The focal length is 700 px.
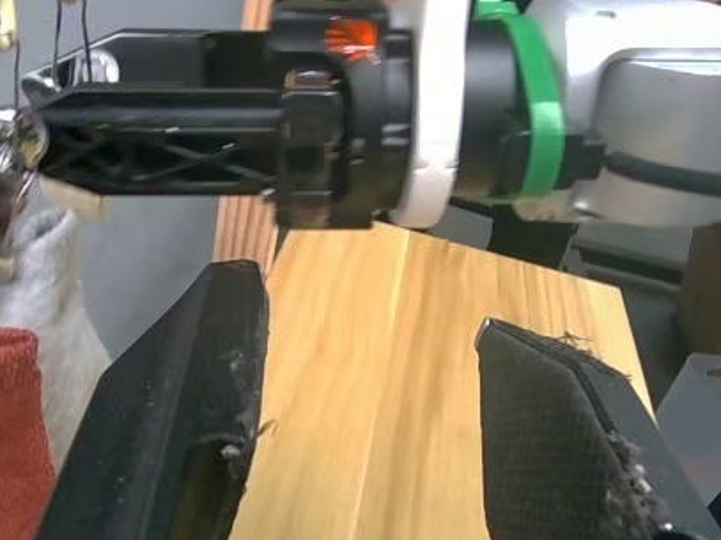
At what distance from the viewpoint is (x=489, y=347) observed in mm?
101

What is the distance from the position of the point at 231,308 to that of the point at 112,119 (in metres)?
0.081

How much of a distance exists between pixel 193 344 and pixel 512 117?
4.38 inches

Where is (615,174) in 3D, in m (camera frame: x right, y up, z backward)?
(0.062, 0.023, -0.174)

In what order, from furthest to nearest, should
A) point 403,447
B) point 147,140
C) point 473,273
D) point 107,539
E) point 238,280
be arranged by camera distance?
point 473,273 > point 403,447 > point 147,140 > point 238,280 > point 107,539

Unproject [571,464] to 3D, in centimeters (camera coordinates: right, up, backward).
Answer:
(2.2, -2.1, -7.4)

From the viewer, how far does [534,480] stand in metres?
0.080

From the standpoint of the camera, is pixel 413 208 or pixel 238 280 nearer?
pixel 238 280

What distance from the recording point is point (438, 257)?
0.545 m

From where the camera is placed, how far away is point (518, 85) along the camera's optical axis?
162 mm

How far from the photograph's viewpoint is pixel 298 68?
15.7cm

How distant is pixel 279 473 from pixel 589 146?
254 millimetres

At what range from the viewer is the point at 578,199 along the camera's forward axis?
0.588 ft

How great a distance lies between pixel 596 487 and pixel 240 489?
35 mm

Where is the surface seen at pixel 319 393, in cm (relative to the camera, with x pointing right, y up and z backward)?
(-2.4, -7.2, -40.7)

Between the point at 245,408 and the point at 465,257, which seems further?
the point at 465,257

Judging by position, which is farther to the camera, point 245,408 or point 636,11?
point 636,11

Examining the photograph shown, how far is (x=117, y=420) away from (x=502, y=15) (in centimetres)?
14.6

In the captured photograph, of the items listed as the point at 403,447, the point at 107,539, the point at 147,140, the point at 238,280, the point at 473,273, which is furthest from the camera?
the point at 473,273

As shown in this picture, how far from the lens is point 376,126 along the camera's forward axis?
0.154 m

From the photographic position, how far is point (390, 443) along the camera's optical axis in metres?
0.389

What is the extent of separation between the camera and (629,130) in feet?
0.564
